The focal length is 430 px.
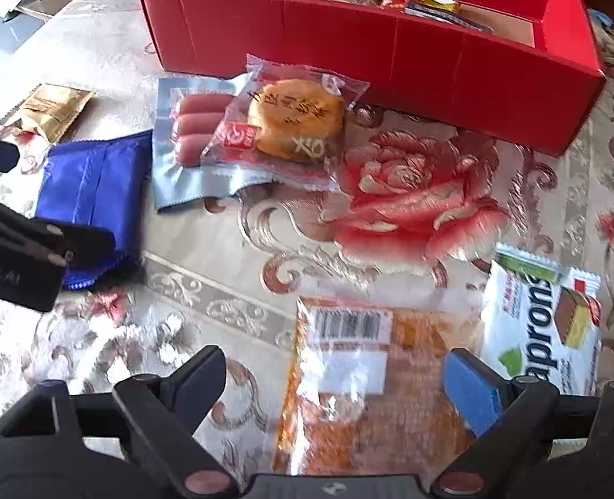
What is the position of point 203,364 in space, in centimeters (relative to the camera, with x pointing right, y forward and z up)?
(-2.9, 11.4, -3.2)

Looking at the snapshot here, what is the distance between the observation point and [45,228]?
14.5 centimetres

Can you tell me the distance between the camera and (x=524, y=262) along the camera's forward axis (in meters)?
0.186

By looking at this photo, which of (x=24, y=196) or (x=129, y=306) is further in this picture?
(x=24, y=196)

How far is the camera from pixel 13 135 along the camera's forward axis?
268mm

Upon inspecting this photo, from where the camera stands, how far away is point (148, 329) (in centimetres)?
19.7

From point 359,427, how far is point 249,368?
0.214 ft

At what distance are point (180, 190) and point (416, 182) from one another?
0.421ft

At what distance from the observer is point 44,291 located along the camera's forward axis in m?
0.123

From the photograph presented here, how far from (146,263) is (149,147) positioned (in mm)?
76

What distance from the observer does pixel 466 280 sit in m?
0.200

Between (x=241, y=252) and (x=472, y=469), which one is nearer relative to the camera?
(x=472, y=469)

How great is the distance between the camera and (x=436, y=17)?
26.7cm

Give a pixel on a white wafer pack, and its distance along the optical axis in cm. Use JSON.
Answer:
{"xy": [542, 321], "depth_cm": 16.9}

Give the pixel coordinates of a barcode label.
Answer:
[348, 326]

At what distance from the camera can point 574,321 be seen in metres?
0.167

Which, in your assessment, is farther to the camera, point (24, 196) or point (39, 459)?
point (24, 196)

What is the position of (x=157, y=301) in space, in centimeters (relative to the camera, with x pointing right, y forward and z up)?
(-7.3, 20.3, -2.5)

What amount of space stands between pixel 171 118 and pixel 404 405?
0.674ft
